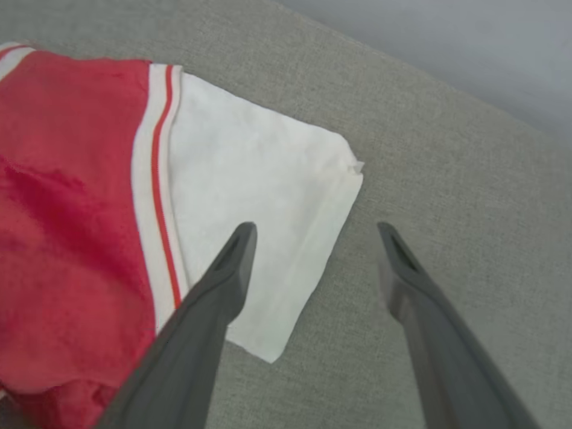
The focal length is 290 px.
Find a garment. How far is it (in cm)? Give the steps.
Pixel: (93, 192)
Edge pixels: (26, 411), (175, 66)
Size in pixels = √((175 - 26)² + (411 - 66)²) = 376 px
True size ≈ 20.4 cm
Distance = focal length · true size / size in pixels = 290 · 20.4 / 376 = 15.7 cm
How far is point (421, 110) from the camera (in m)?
0.215
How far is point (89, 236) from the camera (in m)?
0.157
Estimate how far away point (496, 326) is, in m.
0.204
